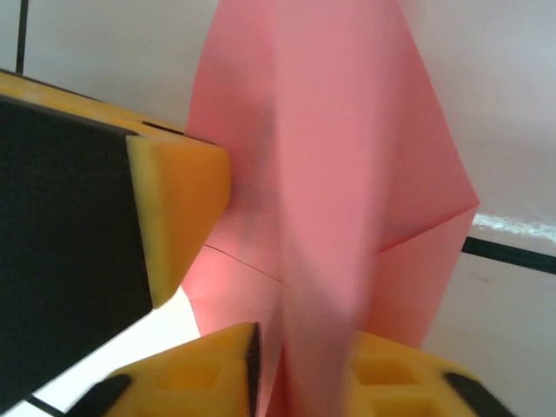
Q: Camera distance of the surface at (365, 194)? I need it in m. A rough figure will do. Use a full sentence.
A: From the viewpoint of this photo, the surface at (365, 194) is 0.09 metres away.
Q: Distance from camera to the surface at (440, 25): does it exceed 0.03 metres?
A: Yes
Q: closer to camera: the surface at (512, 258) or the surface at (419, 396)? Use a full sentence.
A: Measured from the camera, the closer of the surface at (512, 258) and the surface at (419, 396) is the surface at (419, 396).
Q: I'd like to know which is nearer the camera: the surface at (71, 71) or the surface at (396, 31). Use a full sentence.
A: Comparing the surface at (71, 71) and the surface at (396, 31), the smaller distance from the camera belongs to the surface at (396, 31).
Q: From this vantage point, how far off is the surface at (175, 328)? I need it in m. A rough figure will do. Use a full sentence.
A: In camera coordinates, the surface at (175, 328) has a depth of 0.11 metres.
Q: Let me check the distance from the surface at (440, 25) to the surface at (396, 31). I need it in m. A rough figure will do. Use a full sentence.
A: The Euclidean distance from the surface at (440, 25) to the surface at (396, 31) measures 0.01 metres.
